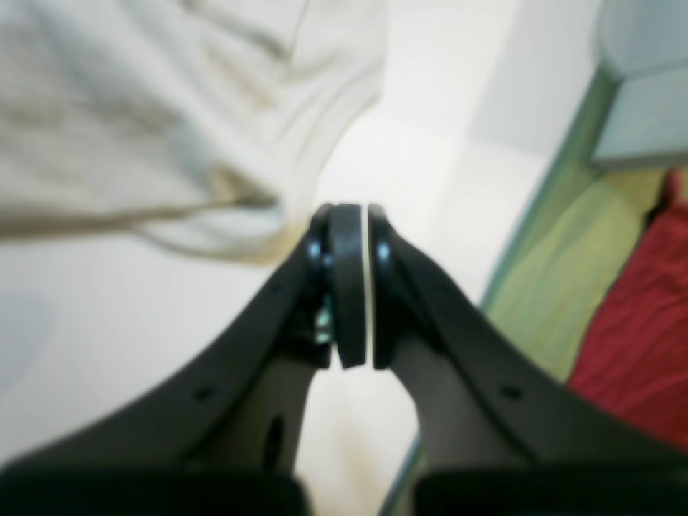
<question>Give me the range from the camera to the dark red cloth at (x=678, y=316). Answer in mm. A rough figure will do. Use a full sentence.</question>
<answer>From where the picture was taken, the dark red cloth at (x=678, y=316) is about 548 millimetres away.</answer>
<question>Order the surface at (x=30, y=79) and the surface at (x=524, y=116) by distance to the camera: which is closest? Use a full sentence.</question>
<answer>In the depth comparison of the surface at (x=30, y=79) and the surface at (x=524, y=116), the closer one is the surface at (x=30, y=79).</answer>
<question>Report the depth value at the surface at (x=99, y=118). Answer in mm. A rough figure will do. Use a full sentence.</question>
<answer>The surface at (x=99, y=118) sits 217 millimetres from the camera.</answer>
<question>What's the distance from my viewpoint to the surface at (x=357, y=112), in mm? A rough figure will do. Use a full sentence.</question>
<answer>The camera sees the surface at (x=357, y=112) at a depth of 288 millimetres.</answer>
